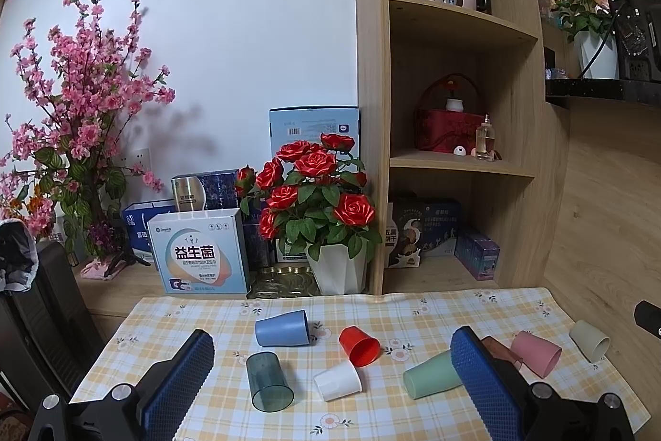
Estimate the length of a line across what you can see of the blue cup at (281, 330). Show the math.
Physical size ≈ 6.5 cm
Edges: (278, 315), (284, 346)
Apparent size = √((284 − 278)² + (346 − 315)²) = 32 px
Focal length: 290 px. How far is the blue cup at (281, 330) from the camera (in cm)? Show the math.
Depth = focal length × physical size ÷ apparent size = 290 × 6.5 ÷ 32 = 58.9 cm
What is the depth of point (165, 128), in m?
0.89
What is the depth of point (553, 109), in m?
0.55
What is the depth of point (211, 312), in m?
0.69
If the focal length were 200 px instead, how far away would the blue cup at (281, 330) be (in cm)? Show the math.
Depth = focal length × physical size ÷ apparent size = 200 × 6.5 ÷ 32 = 40.6 cm
